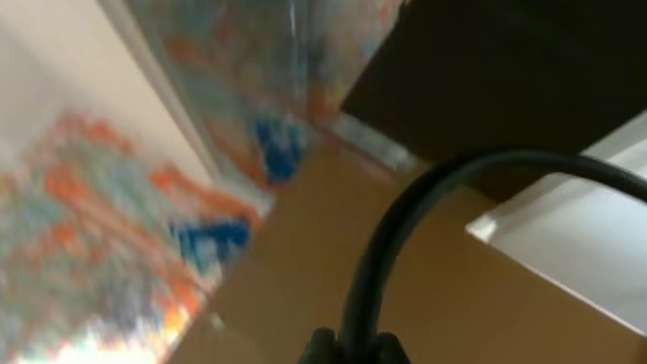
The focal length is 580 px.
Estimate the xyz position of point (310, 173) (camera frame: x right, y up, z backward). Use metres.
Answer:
(-0.024, 0.019, -1.176)

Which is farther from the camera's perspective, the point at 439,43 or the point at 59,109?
the point at 59,109

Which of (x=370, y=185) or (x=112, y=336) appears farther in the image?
(x=112, y=336)

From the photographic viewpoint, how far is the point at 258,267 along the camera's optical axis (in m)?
1.120

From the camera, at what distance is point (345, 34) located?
286.3cm

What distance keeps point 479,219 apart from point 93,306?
2165 millimetres

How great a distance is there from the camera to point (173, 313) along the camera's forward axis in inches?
107.05

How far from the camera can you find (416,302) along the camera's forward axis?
1.102 metres

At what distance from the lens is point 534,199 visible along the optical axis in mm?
843

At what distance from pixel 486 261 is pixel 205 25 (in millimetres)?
2202

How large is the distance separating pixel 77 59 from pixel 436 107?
1203mm

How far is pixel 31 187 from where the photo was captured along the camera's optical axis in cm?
284.7

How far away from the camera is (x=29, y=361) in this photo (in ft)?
8.676

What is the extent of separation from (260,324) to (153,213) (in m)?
1.877

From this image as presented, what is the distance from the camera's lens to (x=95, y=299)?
2726 millimetres

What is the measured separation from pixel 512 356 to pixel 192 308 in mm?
1917

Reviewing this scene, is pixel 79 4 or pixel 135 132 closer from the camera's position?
pixel 79 4

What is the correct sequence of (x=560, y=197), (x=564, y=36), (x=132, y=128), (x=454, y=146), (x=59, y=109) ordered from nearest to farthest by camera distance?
(x=560, y=197)
(x=454, y=146)
(x=564, y=36)
(x=132, y=128)
(x=59, y=109)

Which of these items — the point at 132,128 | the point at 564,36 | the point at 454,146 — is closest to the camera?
the point at 454,146

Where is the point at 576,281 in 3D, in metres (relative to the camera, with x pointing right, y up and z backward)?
(0.470, -0.184, -1.048)

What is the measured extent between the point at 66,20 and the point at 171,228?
1.474m

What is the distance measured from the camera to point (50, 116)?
9.672ft

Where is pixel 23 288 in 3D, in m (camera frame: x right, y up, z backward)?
(-1.347, -0.478, -2.729)
